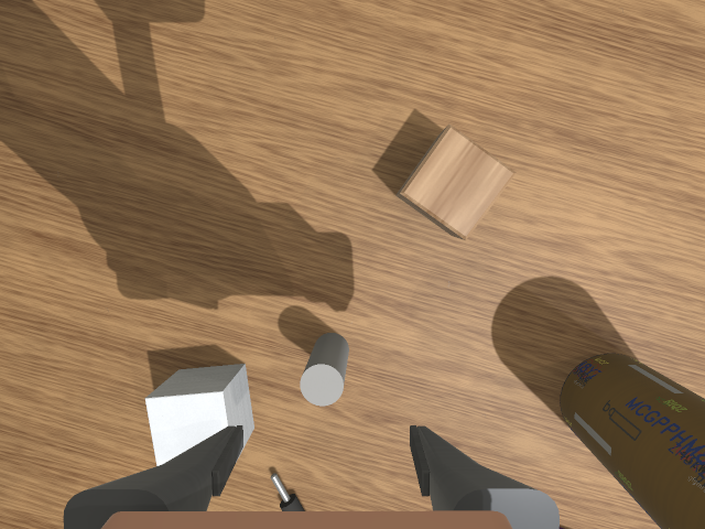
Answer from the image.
**ok so the cylinder @ (325, 370) and pixel (256, 49), which one is further away from the camera in this shot**
pixel (256, 49)

**what is distance of pixel (418, 366) to the camera
Roughly is fine.**
25 centimeters

**What's the depth of the plug @ (286, 498) in this frame? Roughly is fine.**
25 centimeters

